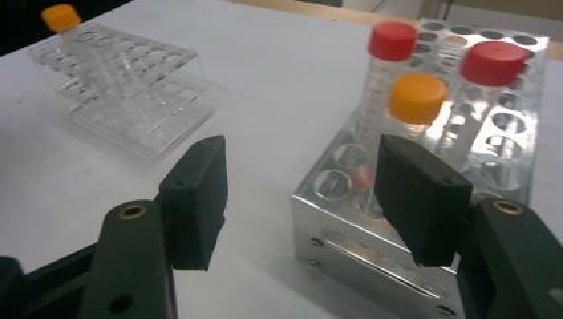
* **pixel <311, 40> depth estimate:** 0.414 metres
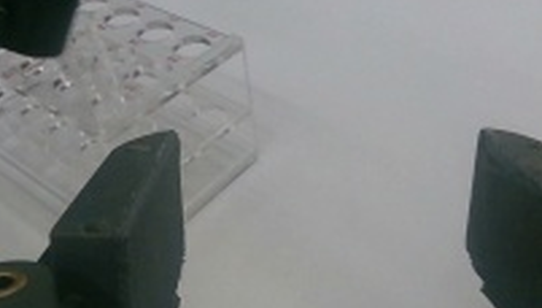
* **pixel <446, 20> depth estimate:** 0.394 metres
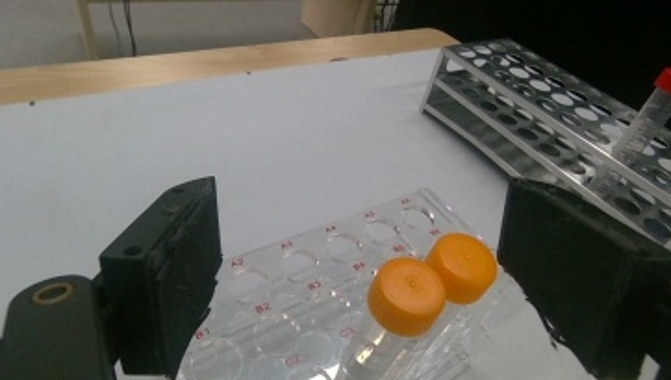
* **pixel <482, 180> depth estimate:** 0.366 metres
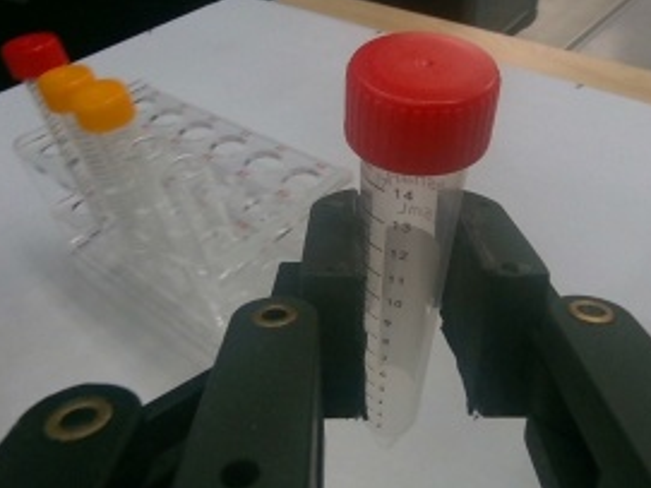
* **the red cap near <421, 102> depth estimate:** 0.057 metres
